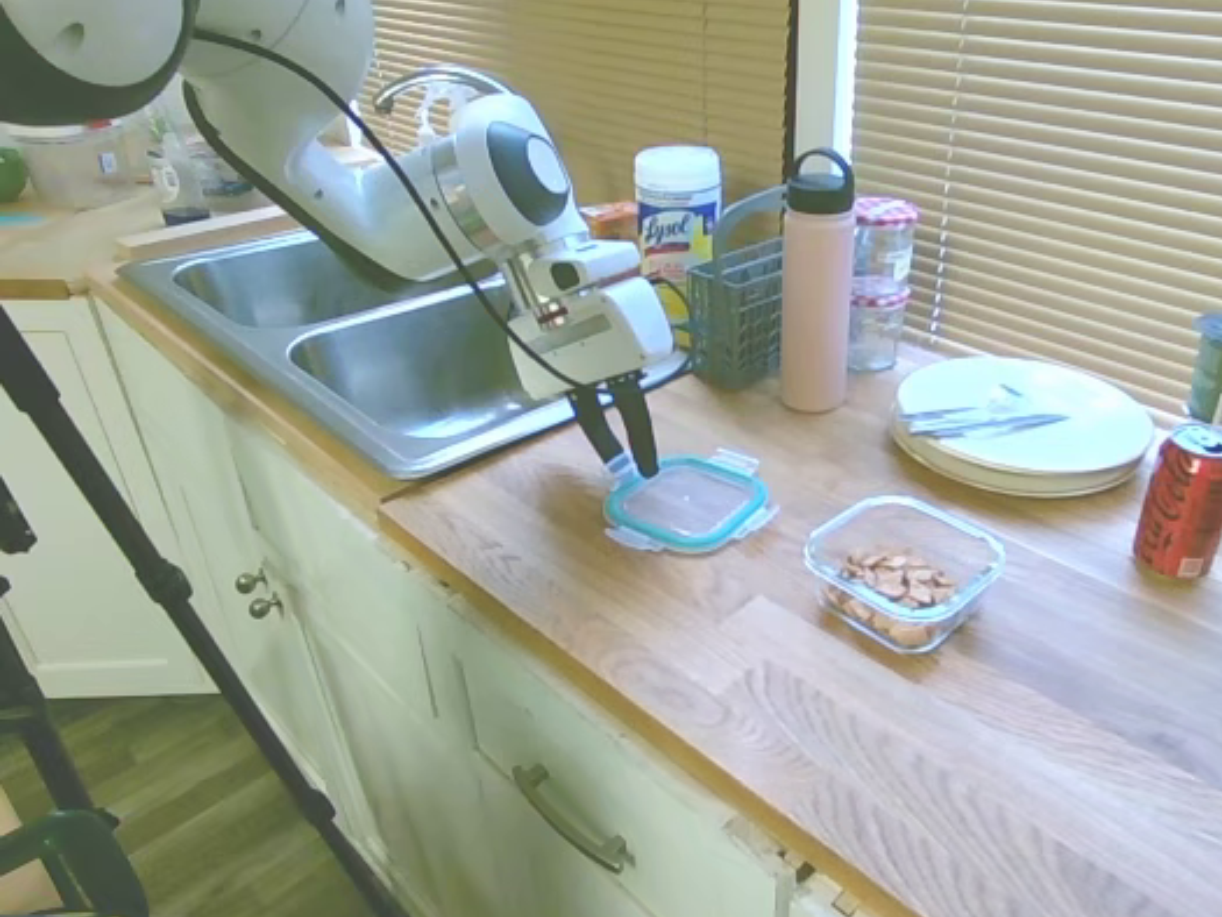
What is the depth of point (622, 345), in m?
0.76
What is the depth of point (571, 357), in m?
0.82
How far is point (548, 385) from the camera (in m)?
0.87
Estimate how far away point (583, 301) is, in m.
0.76
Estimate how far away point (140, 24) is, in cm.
32.8
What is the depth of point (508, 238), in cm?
70.5
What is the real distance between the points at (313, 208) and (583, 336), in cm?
24.1
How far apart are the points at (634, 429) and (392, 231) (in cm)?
25.7
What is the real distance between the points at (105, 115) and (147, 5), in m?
0.04
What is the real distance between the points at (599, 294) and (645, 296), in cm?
3.9
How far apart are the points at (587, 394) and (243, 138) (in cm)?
37.4
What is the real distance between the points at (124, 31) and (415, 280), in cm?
40.3
